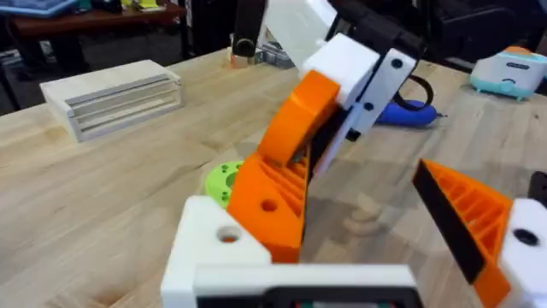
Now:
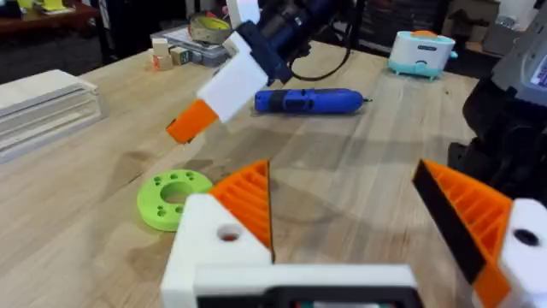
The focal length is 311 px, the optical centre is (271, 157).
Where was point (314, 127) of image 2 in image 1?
[380, 137]
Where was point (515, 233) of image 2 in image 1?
on the gripper
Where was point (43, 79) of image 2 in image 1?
[137, 67]
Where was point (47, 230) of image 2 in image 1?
[128, 198]
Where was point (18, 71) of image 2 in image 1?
[111, 60]
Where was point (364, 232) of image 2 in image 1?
[423, 249]
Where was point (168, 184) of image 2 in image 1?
[234, 173]
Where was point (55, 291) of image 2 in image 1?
[129, 251]
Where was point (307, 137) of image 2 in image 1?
[371, 145]
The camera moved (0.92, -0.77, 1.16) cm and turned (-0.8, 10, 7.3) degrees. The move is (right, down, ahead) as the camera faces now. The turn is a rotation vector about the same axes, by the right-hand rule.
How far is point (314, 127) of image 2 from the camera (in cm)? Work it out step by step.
Match in image 1: (380, 137)
Lens distortion: small
Corrected for the turn = (380, 137) rotated by (0.8, -10, -7.3) degrees = (319, 124)
Shift in x = 319 - 314 = 5 px, too small to triangulate
Depth: about 54.5 cm
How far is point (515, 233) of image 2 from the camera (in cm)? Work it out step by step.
Match in image 1: it moves with the camera, so can't triangulate
Depth: about 11.5 cm
